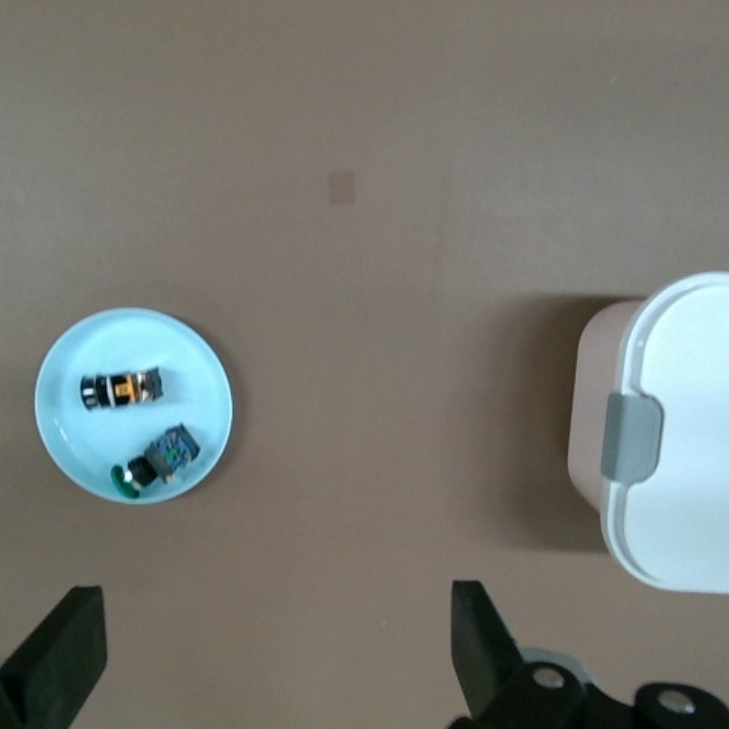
Operator: Determine whether the white lidded box at <725, 456> is within 0.7 m of the end-effector fingertips.
Robot: yes
Operator: Determine whether the pale blue plate at <196, 377> is within 0.3 m of the end-effector fingertips.
Robot: no
Operator: Determine whether the orange switch at <122, 389> is within 0.2 m of the end-effector fingertips.
Robot: no
